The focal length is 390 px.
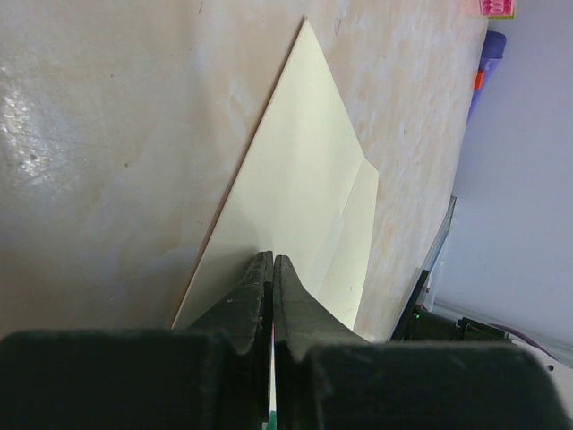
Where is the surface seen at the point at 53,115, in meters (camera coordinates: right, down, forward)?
(-0.043, -0.019, 0.069)

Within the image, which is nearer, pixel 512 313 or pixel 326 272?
pixel 326 272

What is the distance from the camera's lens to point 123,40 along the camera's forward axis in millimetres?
78

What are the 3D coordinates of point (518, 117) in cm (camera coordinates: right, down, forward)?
(38.4, -16.1, 65.1)

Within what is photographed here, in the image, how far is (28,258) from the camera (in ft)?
0.24

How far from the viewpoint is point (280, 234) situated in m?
0.16

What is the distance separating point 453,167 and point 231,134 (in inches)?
24.16

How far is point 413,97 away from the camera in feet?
0.97

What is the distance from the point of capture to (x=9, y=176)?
6.6cm

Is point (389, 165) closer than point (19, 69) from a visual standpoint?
No

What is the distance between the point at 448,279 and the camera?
0.89 meters

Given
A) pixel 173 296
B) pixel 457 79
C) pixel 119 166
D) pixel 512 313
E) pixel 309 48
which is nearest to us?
pixel 119 166

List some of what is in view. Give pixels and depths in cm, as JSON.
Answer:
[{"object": "envelope", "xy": [306, 197], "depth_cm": 17.4}]

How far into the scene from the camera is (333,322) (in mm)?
83

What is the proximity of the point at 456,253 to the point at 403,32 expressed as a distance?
0.70 meters

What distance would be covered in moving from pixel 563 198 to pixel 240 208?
0.74 metres

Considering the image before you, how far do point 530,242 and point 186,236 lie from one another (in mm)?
808

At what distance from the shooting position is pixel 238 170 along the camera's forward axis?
12.5cm
